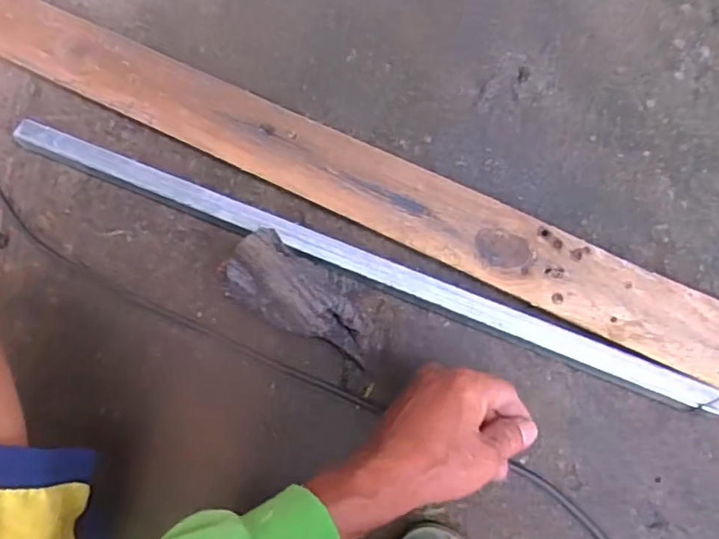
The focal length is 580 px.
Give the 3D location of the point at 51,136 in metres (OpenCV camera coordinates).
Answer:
(-0.262, -0.114, 0.502)

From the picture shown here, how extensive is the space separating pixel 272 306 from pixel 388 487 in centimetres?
17.2

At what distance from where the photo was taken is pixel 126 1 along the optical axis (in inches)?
20.71

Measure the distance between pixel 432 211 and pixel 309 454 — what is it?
22.1 cm

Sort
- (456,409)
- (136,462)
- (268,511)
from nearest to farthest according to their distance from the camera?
(268,511) → (456,409) → (136,462)

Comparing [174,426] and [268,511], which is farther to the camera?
[174,426]

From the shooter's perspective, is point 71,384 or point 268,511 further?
point 71,384

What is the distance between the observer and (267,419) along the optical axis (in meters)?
0.48

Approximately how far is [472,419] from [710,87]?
13.12 inches

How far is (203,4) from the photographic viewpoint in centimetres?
51.9

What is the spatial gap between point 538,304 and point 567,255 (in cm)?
4.4

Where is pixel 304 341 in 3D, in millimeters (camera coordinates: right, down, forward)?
(-46, 59, 482)

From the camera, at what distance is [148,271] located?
50.5 centimetres

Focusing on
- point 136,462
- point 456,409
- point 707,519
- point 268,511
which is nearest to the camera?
point 268,511

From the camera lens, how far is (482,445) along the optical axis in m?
0.35

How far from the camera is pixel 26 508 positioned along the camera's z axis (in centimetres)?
29.1

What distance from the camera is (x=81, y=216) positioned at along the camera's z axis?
51.6 cm

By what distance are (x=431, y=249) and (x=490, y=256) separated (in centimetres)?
4.6

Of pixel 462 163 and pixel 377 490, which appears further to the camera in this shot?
pixel 462 163

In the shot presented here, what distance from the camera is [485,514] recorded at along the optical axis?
1.491 ft

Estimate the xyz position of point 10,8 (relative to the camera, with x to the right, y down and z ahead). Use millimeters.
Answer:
(-306, -229, 519)

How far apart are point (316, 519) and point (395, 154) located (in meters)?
0.29

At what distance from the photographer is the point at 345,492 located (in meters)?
0.32
